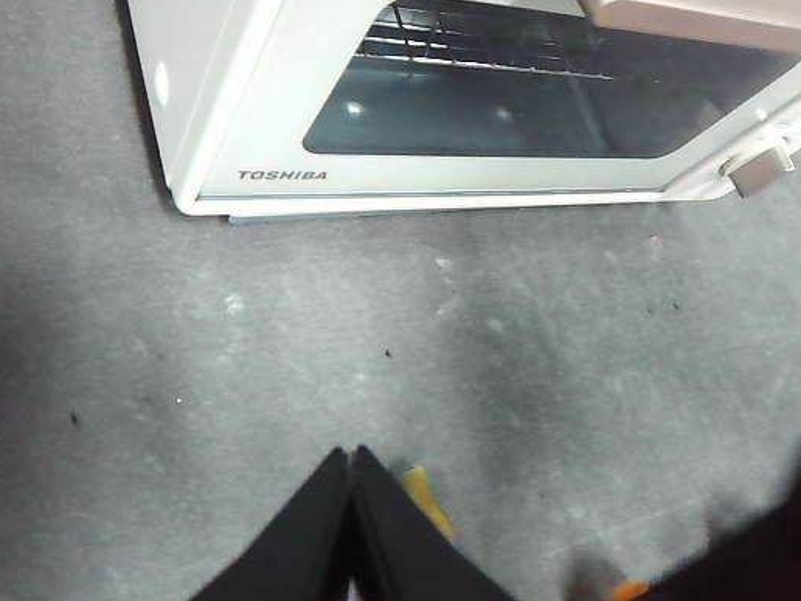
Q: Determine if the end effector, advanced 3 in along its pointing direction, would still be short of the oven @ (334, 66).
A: yes
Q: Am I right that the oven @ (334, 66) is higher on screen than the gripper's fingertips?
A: yes
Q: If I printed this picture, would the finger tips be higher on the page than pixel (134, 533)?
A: yes
